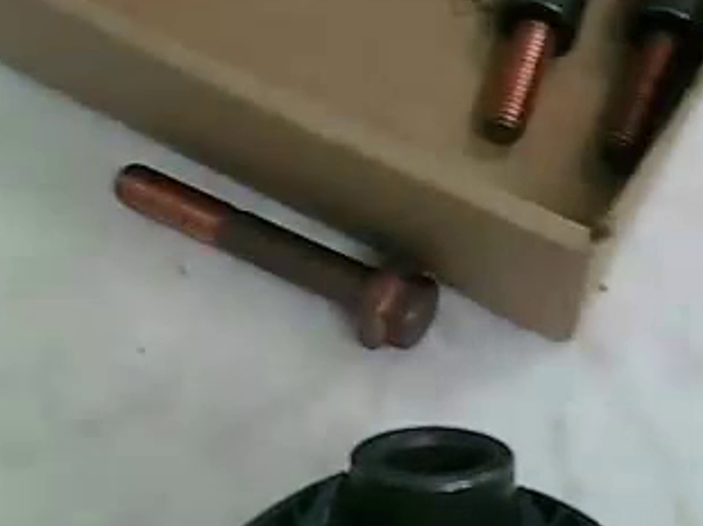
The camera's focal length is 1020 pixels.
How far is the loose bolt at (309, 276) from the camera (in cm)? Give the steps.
Actual span ~ 7.3 cm
Opposite edges: (125, 205), (429, 323)
Apparent span = sqrt((429 - 125)**2 + (323 - 205)**2) = 326 px
Depth = focal length * actual span / apparent span = 1020 * 7.3 / 326 = 22.8 cm
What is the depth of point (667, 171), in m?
0.23
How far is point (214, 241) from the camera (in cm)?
21.6
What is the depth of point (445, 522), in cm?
11.9
